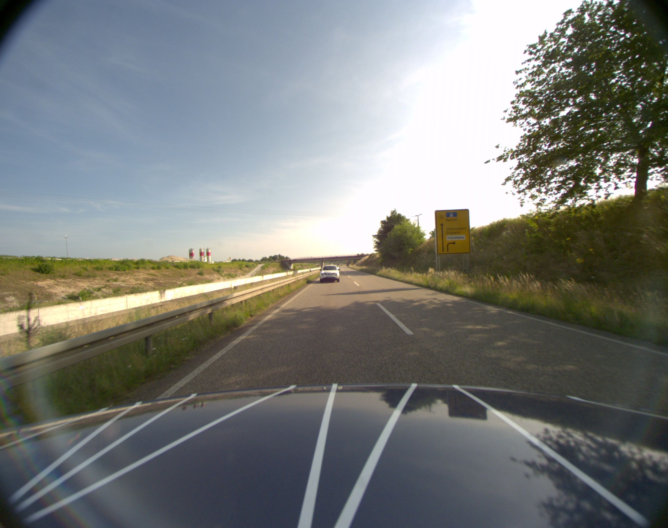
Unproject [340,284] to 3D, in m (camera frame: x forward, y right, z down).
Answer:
(19.55, 0.40, 1.49)

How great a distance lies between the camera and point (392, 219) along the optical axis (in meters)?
54.0

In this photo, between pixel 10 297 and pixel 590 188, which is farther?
pixel 10 297

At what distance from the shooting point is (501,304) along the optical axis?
26.9ft

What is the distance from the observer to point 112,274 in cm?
4875

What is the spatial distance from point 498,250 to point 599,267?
726cm

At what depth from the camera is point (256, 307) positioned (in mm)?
8653

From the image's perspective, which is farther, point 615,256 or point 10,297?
point 10,297

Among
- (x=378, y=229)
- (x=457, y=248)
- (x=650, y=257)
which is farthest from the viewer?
(x=378, y=229)

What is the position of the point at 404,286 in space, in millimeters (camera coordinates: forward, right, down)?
(16964, 4993, 1417)

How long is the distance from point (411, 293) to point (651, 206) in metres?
10.7

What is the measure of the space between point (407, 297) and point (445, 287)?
3203mm

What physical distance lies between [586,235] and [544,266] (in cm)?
253

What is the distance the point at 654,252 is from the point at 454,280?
21.4 ft

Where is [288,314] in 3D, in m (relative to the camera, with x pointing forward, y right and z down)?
(8.25, -1.64, 1.66)

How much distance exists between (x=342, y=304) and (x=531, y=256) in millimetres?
11472

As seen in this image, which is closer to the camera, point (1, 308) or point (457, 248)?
point (457, 248)

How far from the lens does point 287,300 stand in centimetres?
1142

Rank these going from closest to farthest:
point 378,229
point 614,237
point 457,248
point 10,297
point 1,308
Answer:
point 614,237, point 457,248, point 1,308, point 10,297, point 378,229

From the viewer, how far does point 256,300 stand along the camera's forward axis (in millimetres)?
9393

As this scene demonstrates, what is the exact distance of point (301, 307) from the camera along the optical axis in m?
9.31

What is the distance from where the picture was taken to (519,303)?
7344mm

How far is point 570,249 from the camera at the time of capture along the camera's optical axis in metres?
11.4
